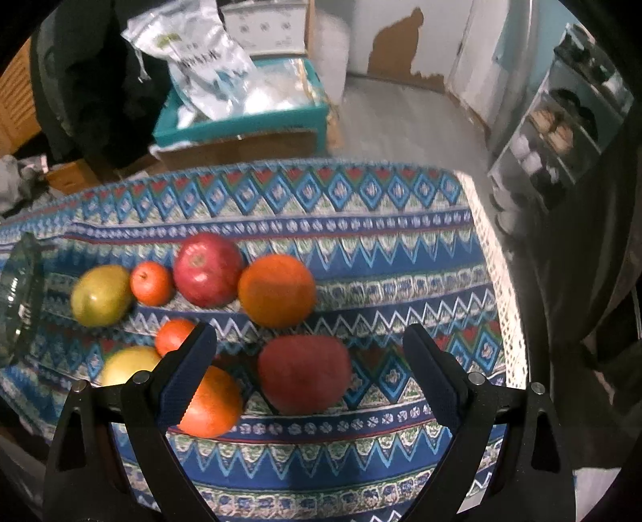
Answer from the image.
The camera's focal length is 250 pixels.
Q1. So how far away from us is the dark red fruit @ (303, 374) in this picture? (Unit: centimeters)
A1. Its depth is about 15.5 centimeters.

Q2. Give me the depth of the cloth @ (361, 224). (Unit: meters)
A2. It's 0.273 meters away.

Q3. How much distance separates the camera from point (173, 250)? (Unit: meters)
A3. Roughly 0.255 meters.

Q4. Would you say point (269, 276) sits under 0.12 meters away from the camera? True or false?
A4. False

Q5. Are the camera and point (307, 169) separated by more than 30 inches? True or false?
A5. False

